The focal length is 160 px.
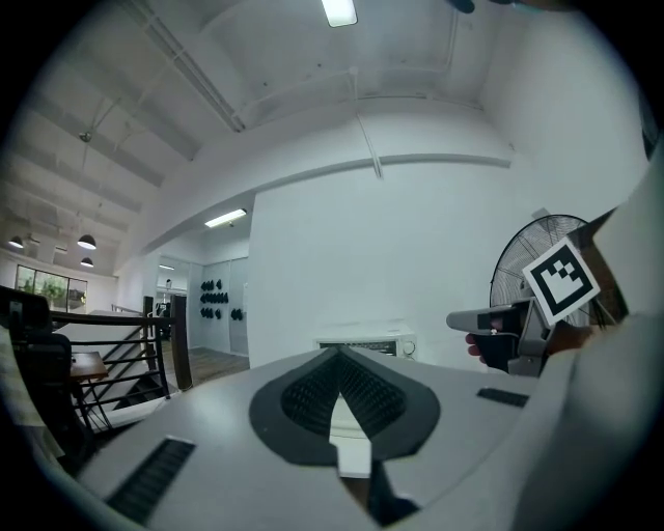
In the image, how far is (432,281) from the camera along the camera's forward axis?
78.2 centimetres

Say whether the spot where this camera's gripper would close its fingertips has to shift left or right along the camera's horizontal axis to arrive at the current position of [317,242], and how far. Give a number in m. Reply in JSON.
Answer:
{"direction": "left", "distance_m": 0.109}

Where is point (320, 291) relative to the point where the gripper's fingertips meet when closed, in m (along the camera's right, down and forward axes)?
(-0.090, 0.076, 0.793)

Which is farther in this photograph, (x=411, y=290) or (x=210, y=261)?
(x=210, y=261)

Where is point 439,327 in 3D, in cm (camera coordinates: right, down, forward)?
(56.8, 31.0, 72.6)

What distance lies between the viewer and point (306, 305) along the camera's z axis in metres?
0.904

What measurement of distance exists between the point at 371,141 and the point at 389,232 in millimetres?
784

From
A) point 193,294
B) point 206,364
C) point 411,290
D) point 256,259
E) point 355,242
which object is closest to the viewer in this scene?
point 411,290

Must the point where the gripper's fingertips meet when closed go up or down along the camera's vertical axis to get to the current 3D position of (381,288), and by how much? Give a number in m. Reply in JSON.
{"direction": "down", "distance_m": 0.051}

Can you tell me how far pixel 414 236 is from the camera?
0.850m

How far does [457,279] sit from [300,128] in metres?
1.829

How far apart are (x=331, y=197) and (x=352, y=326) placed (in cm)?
83.6

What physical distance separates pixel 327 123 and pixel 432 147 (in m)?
0.949

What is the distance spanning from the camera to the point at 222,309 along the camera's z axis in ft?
9.572

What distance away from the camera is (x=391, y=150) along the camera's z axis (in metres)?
0.943

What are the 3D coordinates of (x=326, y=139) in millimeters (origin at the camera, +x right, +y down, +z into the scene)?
(-66, -1098, 1092)

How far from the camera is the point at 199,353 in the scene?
242.8 centimetres

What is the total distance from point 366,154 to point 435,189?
54.4cm

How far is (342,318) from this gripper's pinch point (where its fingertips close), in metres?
0.769

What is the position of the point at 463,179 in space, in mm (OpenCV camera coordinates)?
(929, -650, 847)

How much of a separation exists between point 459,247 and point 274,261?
116.4 centimetres

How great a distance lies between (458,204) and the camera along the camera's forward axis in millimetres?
826

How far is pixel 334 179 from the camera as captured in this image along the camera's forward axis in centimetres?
104.5

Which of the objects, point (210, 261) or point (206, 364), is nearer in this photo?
point (206, 364)

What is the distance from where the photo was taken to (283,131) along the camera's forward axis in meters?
1.249

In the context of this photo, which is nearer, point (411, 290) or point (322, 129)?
point (411, 290)

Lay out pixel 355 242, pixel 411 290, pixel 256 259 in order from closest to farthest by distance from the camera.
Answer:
pixel 411 290 → pixel 355 242 → pixel 256 259
